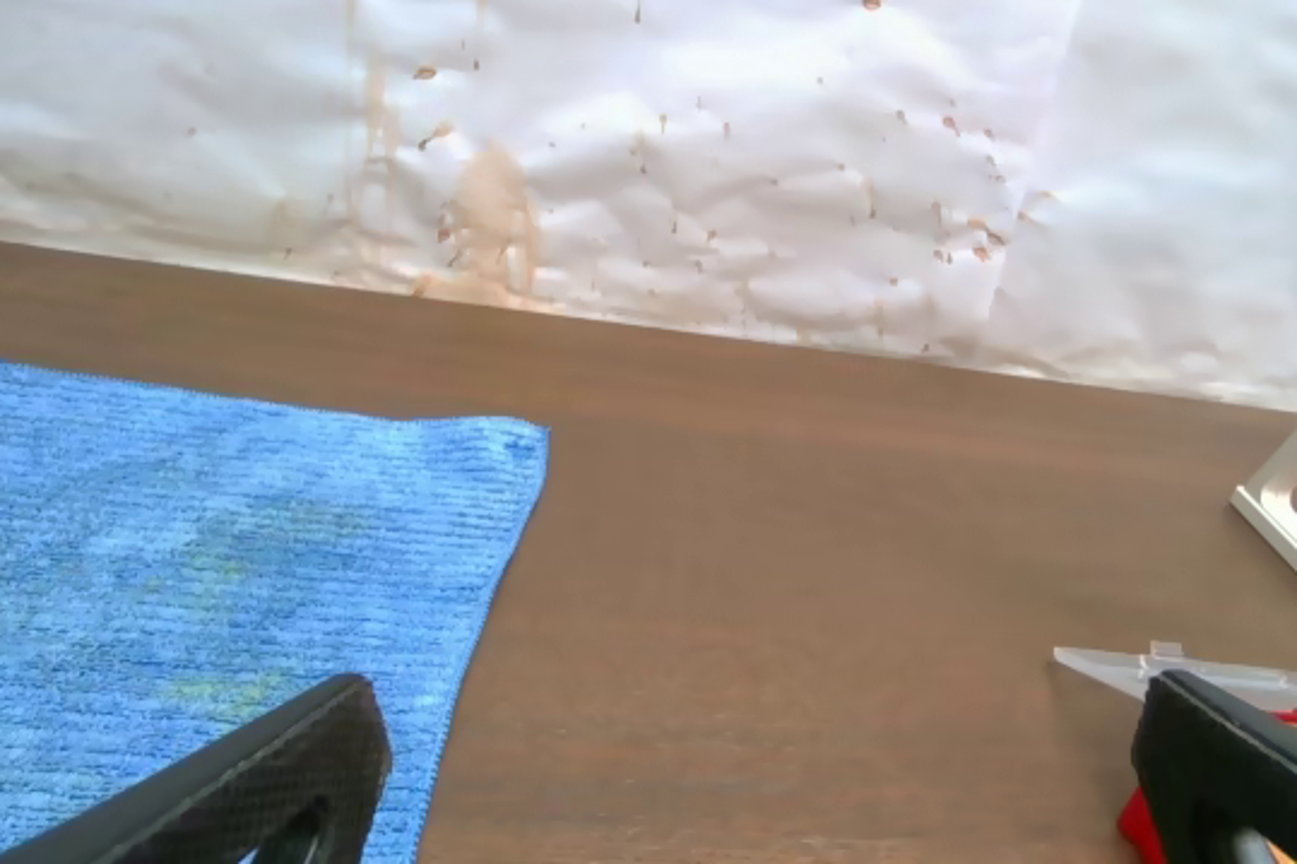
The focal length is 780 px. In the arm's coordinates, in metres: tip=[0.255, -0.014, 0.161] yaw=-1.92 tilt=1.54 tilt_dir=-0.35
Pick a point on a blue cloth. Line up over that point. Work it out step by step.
Blue cloth: pixel (246, 547)
Going straight down, the gripper lands: below the picture
Gap right in the picture: about -0.203 m
Gap up in the picture: about 0.190 m
Picture right, in the arm's axes = (cos(yaw), sin(yaw)) = (cos(-1.92), sin(-1.92)) = (-0.342, -0.940)
Picture up, in the arm's axes = (-sin(yaw), cos(yaw)) = (0.940, -0.342)
Move = gap right * picture right + gap up * picture up = -0.203 * (-0.342, -0.940) + 0.190 * (0.940, -0.342) = (0.248, 0.126) m
Target = tip + move = (0.255, -0.014) + (0.248, 0.126) = (0.503, 0.112) m
Length of the move = sqrt(0.248^2 + 0.126^2) = 0.278 m
Lined up before the move (within 0.02 m)? 0.278 >= 0.02, so no
